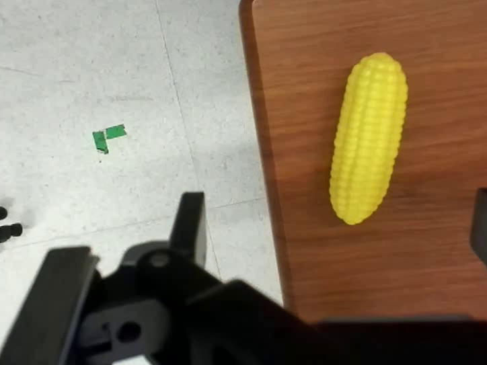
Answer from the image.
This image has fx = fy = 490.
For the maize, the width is 0.032 metres.
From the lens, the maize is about 0.242 metres away.
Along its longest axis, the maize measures 0.092 metres.
